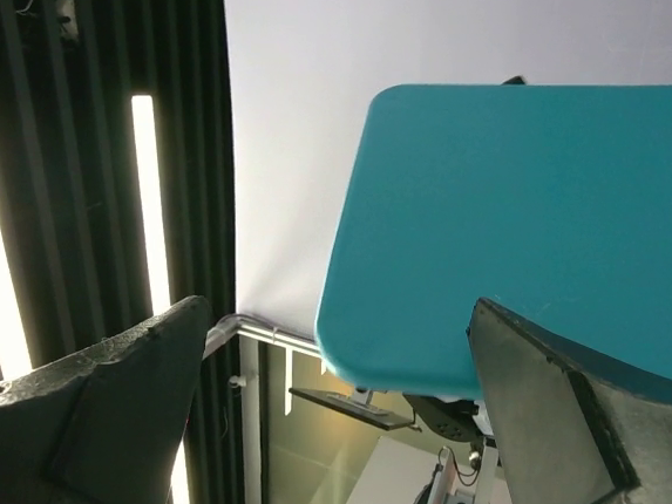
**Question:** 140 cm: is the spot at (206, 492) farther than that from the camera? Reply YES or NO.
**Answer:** YES.

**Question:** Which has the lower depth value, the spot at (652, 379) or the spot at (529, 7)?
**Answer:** The spot at (652, 379).

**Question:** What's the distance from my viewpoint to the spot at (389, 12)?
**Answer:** 72.8 cm.

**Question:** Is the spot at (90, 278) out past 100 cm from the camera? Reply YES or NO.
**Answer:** YES.

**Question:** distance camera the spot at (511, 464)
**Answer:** 11.1 cm.

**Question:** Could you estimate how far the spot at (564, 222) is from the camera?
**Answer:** 18.5 cm.

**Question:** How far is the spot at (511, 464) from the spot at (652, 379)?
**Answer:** 4.4 cm.

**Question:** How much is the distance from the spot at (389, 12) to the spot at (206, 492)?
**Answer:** 332.2 cm.

